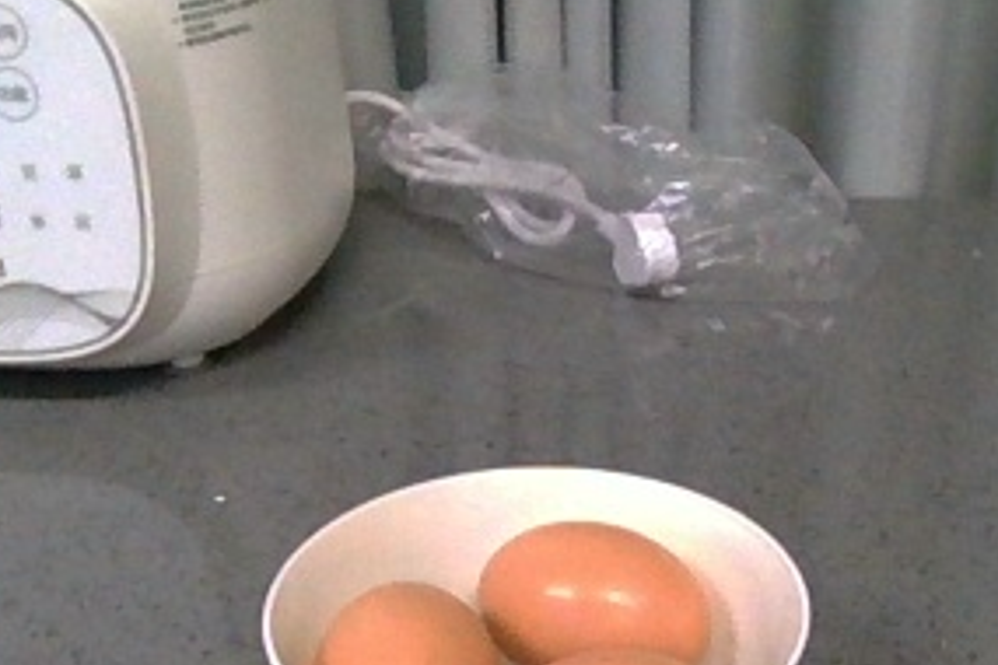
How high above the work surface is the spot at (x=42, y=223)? approx. 7.4 centimeters
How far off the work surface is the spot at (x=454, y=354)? approx. 0.0 centimeters
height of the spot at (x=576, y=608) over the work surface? approx. 3.5 centimeters
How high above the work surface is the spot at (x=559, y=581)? approx. 3.8 centimeters
